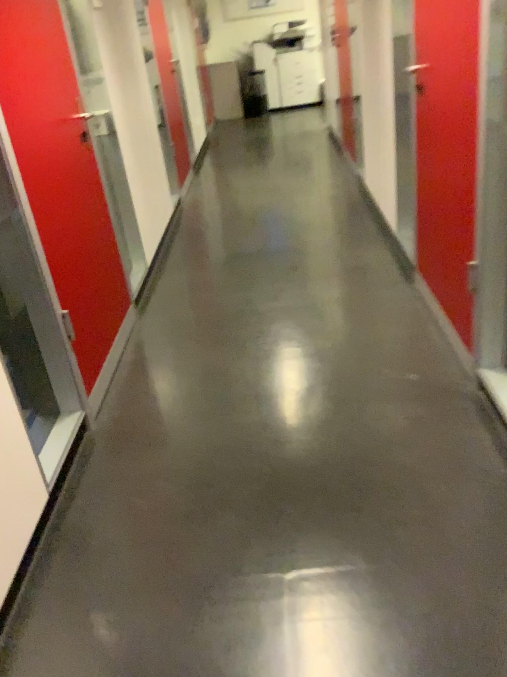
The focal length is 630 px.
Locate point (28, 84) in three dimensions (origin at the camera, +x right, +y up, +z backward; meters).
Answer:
(-0.77, 0.87, -2.14)

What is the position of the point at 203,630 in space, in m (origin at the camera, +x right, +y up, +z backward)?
(-0.13, -0.74, -1.61)

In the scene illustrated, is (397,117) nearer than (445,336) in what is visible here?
No

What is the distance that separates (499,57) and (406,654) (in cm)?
163

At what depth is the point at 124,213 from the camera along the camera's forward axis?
337 centimetres

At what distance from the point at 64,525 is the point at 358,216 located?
10.1 feet

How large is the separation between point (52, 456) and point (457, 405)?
143 cm

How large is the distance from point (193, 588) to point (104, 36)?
8.82ft

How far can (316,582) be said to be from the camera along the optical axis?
5.57 feet

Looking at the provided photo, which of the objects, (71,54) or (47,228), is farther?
(71,54)

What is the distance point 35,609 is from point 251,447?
2.83 feet

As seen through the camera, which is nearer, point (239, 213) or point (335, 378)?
point (335, 378)

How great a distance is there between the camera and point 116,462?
2.29 metres

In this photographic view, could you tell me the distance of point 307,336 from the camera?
9.62 feet

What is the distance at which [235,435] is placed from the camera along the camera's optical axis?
7.66ft

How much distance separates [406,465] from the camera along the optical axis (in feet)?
6.76

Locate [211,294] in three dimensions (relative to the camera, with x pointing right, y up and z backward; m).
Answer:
(-0.23, 0.24, -3.52)

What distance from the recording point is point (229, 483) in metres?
2.10

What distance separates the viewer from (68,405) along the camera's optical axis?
237cm

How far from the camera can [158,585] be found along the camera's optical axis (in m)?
1.76

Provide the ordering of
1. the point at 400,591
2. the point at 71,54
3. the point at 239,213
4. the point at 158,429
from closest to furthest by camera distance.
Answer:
the point at 400,591
the point at 158,429
the point at 71,54
the point at 239,213

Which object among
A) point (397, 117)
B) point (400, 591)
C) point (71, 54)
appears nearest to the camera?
point (400, 591)

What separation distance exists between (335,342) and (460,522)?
46.3 inches
